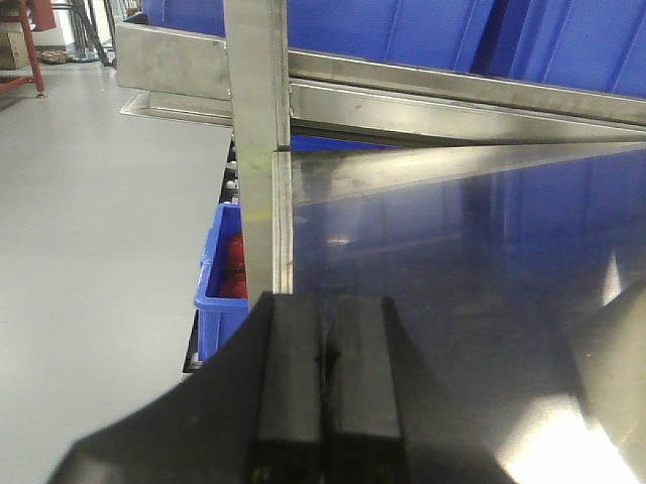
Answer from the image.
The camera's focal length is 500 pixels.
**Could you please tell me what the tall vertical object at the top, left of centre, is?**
A metal post

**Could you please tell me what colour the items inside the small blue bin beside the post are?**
Red

**depth of the surface at column 124, row 110
(in cm) Format: JSON**
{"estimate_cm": 60.4}

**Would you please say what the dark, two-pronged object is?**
It is the robot's or hand-held gripper.

**For this image, determine the depth of the surface at column 340, row 262. (in cm) Format: JSON**
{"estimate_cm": 35.2}

**Please report the distance between the lens and the surface at column 586, row 93. (in cm) Format: JSON**
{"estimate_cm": 60.3}

**How far does the upright steel post seen at column 259, row 121 lie from the point of view of this shot? (in cm) Format: JSON**
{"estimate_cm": 54.2}

